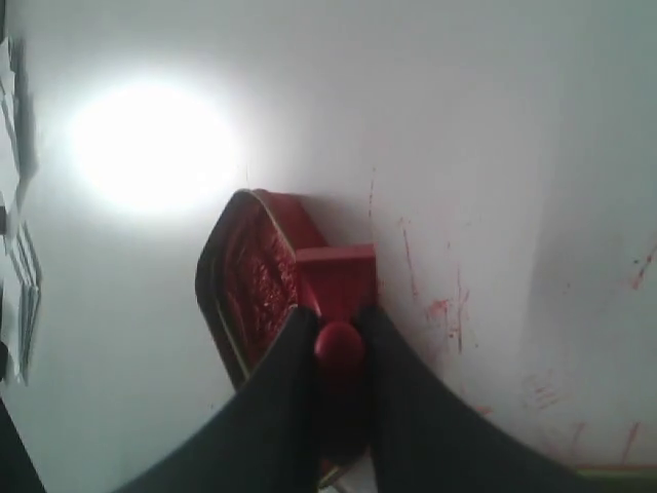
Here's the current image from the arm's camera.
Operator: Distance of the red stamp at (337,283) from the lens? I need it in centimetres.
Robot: 11.5 centimetres
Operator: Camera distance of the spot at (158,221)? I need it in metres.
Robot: 0.357 metres
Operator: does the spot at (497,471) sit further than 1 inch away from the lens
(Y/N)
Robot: Y
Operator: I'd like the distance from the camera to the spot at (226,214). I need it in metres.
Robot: 0.277 metres
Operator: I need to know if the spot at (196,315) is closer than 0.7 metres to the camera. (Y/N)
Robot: Y
